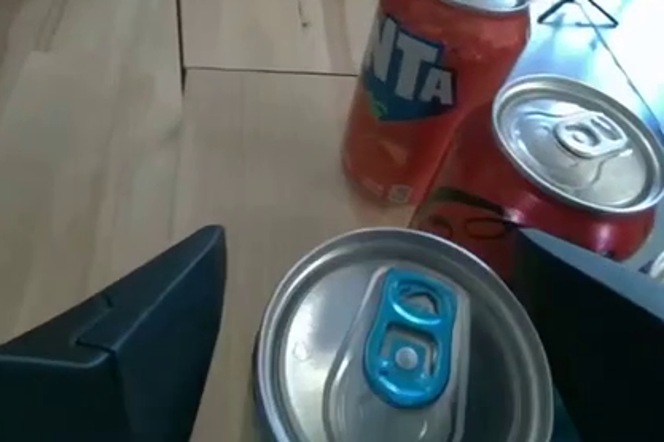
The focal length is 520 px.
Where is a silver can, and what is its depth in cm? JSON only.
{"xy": [398, 360], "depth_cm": 8.7}
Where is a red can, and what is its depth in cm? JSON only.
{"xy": [448, 38], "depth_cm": 19.5}
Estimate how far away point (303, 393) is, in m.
0.083
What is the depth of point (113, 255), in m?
0.283
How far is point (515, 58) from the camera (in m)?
0.208
